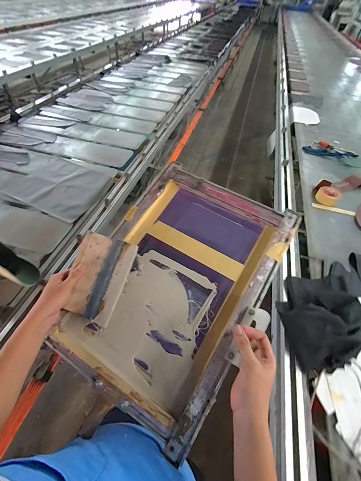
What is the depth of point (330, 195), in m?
1.193
